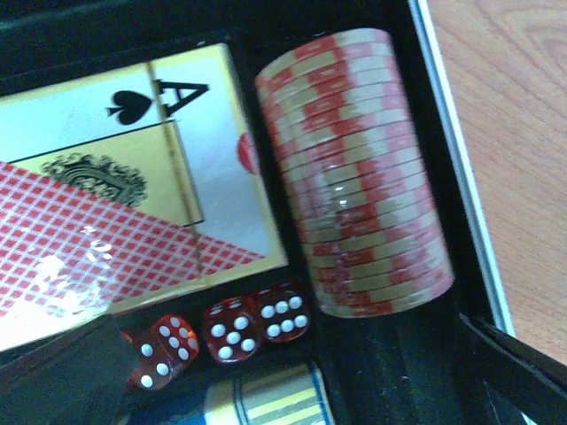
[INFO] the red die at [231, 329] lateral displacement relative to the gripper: left 1.7 centimetres
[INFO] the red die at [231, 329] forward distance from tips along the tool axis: 0.6 centimetres
